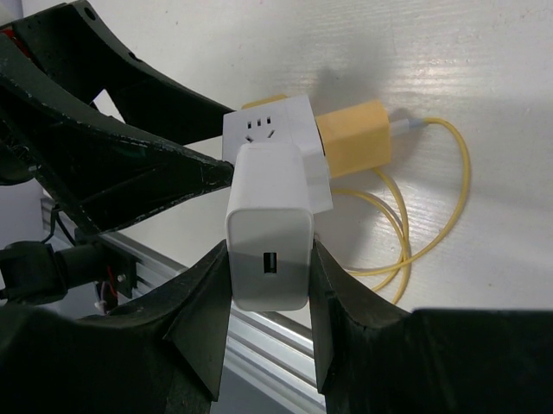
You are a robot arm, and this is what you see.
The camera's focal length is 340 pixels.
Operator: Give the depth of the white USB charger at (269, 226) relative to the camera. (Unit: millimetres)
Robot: around 120 millimetres
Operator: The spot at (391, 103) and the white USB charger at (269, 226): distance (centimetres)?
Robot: around 16.2 centimetres
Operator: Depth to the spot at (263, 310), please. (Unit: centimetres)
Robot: around 13.9 centimetres
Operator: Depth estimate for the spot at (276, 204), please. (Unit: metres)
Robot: around 0.118 metres
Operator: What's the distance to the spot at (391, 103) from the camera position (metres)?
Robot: around 0.236 metres
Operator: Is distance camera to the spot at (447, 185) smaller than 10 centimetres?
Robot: no
